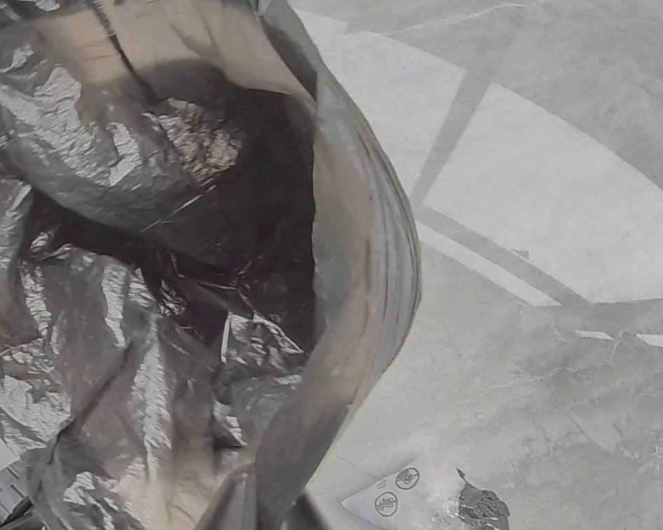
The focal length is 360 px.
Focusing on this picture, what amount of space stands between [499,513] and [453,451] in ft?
0.309

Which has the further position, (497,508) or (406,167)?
(406,167)

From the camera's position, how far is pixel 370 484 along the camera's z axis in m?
0.364

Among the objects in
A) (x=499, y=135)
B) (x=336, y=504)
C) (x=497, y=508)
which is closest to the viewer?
(x=497, y=508)

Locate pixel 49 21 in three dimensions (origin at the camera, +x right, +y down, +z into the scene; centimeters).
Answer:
(-11.7, -11.0, 11.0)

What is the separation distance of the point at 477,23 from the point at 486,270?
331 mm

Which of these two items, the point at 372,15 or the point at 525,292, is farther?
the point at 372,15

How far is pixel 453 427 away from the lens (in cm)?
37.0

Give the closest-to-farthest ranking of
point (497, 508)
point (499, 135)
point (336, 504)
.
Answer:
point (497, 508) → point (336, 504) → point (499, 135)

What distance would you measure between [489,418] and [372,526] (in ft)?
0.577

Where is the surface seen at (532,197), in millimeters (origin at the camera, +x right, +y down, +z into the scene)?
(232, -77, 399)

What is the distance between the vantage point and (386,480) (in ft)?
1.096

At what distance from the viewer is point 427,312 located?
38.7 centimetres

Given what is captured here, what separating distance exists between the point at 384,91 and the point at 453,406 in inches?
14.46

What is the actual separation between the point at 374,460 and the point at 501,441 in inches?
5.60

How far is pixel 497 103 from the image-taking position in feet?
1.364

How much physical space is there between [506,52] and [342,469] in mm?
545

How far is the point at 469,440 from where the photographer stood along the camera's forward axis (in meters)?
0.367

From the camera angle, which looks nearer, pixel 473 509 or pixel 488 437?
pixel 473 509

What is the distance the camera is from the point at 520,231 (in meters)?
0.394

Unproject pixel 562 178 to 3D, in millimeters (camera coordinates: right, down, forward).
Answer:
(276, -102, 400)

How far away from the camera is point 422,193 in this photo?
0.405 meters

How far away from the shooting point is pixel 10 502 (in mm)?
254
